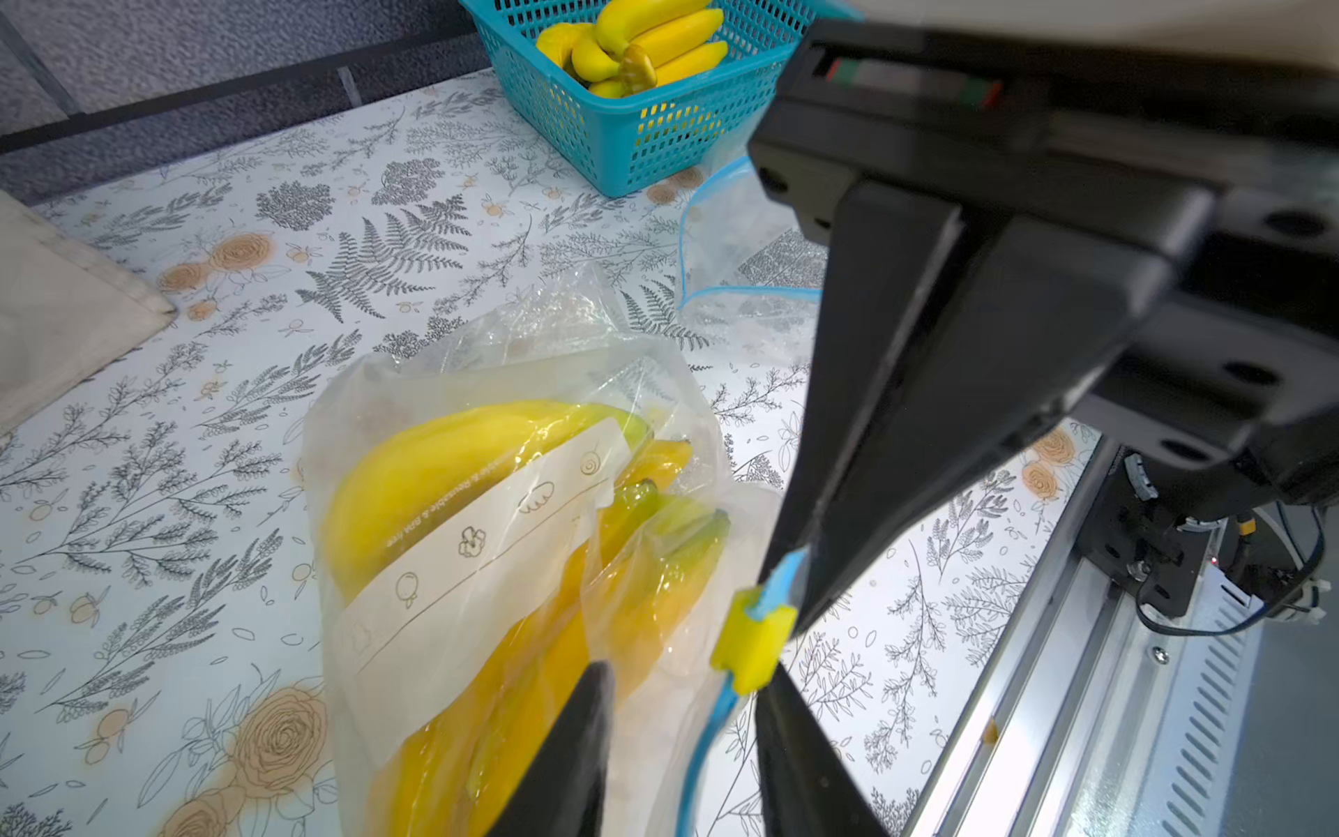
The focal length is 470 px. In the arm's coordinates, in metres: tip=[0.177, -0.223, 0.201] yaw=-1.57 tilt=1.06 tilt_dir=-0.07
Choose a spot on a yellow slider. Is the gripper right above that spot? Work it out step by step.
Yellow slider: at (754, 641)
Going straight down, the gripper lands at: (634, 722)
Gap right in the image ≈ 0.012 m
Gap up in the image ≈ 0.004 m
Image right, in the arm's axes = (cos(yaw), sin(yaw)) = (cos(-1.57), sin(-1.57)) = (0.001, -1.000)
Image up, in the arm's axes = (-sin(yaw), cos(yaw)) = (1.000, 0.001)
Move = gap right · image right + gap up · image up = 0.012 · (0.001, -1.000) + 0.004 · (1.000, 0.001) = (0.004, -0.012) m
Goal = tip + move = (0.177, -0.223) + (0.004, -0.012) = (0.181, -0.235) m
Distance to move = √(0.004² + (-0.012)²) = 0.013 m
Lined up (within 0.02 m)? 0.013 < 0.02, so yes
